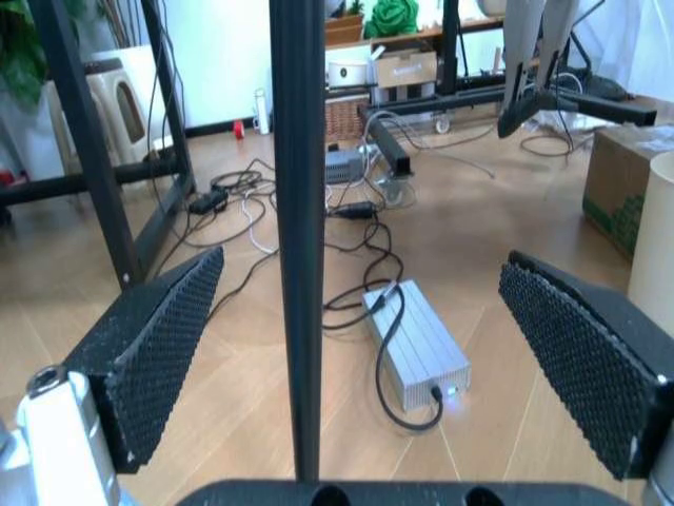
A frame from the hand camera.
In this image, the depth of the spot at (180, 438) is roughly 0.629 m.
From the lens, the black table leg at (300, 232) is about 0.311 m away.
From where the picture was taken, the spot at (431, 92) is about 2.011 m away.
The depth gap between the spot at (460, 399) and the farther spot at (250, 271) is 0.407 m.
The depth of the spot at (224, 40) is 2.328 m.
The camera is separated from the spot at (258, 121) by 2.317 m.
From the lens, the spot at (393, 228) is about 1.148 m away.
